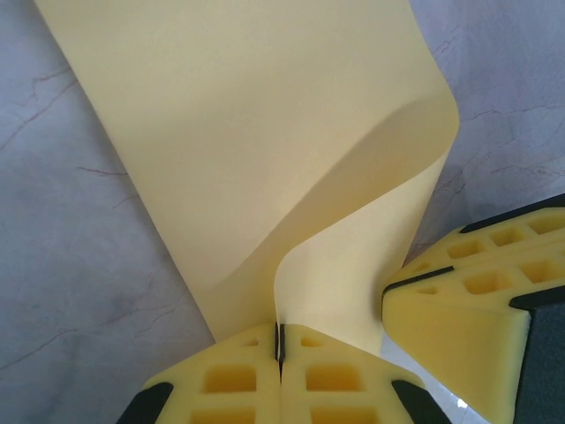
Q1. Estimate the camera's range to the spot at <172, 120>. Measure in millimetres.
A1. 75 millimeters

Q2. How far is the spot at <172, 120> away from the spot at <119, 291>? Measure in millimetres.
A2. 39 millimeters

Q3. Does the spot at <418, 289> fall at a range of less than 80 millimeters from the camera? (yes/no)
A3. No

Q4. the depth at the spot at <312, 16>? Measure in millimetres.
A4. 90 millimeters

